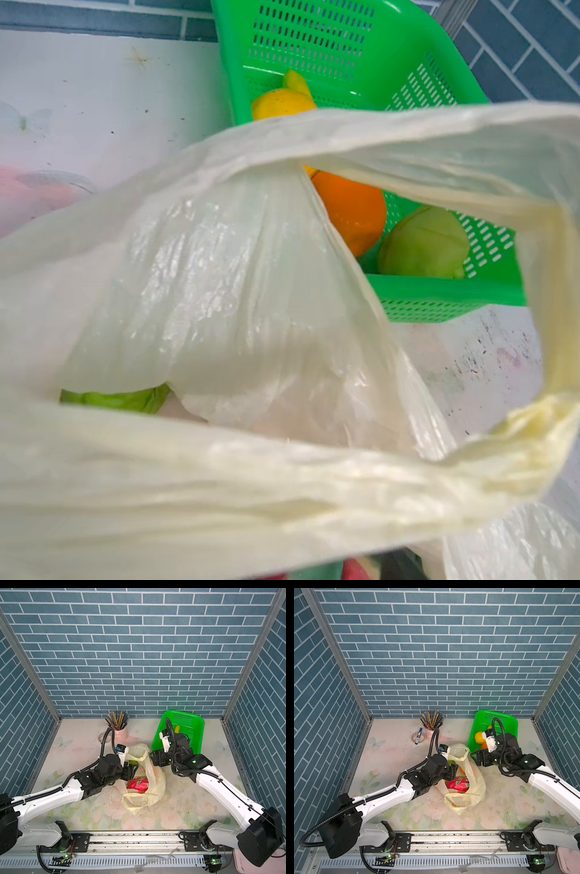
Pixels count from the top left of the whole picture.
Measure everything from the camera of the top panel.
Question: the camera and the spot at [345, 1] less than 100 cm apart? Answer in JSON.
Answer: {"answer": true}

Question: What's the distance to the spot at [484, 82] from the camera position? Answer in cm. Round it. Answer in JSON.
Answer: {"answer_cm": 69}

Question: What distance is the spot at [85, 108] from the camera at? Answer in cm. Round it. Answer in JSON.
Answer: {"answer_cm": 37}

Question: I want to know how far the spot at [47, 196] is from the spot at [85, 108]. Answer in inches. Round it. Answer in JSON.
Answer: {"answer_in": 4}

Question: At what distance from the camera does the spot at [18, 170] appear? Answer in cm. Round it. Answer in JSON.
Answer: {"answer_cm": 31}

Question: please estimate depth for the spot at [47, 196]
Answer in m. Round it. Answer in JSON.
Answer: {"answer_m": 0.30}

